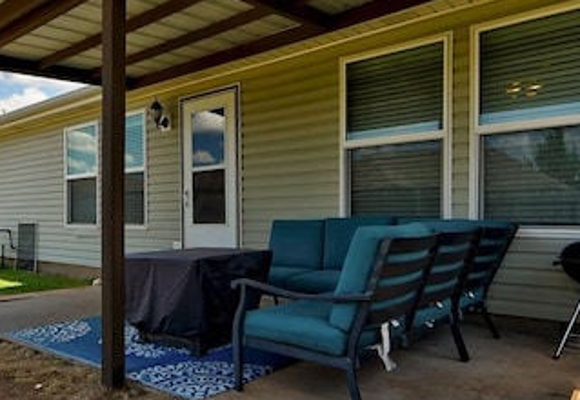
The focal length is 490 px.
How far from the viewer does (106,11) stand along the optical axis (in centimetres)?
314

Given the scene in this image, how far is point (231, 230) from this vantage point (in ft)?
19.7

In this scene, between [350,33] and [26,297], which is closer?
[350,33]

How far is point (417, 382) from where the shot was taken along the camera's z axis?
2942mm

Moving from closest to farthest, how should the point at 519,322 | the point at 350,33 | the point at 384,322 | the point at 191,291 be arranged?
the point at 384,322 < the point at 191,291 < the point at 519,322 < the point at 350,33

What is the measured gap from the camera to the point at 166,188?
6.78 meters

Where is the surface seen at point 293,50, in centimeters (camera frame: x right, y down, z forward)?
(3, -158, 527)

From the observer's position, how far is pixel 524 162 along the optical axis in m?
4.01

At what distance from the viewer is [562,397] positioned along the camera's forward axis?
2688 mm

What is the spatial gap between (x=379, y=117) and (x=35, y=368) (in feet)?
12.0

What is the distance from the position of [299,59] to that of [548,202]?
288 cm

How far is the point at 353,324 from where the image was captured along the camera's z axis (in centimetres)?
235

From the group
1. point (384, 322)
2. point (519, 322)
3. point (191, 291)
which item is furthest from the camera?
point (519, 322)

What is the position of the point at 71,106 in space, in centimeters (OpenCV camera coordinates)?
(-344, -146, 762)

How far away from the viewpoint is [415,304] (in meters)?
2.76

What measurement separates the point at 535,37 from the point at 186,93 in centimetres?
420

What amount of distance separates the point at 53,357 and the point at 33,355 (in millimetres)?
194

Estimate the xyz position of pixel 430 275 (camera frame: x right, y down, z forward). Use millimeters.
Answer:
(790, 435, 2771)

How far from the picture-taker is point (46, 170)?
8.76 metres

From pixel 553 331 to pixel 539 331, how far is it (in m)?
0.10

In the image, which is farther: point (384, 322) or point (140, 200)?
point (140, 200)

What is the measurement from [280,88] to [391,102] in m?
1.38

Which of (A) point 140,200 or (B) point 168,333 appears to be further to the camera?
(A) point 140,200
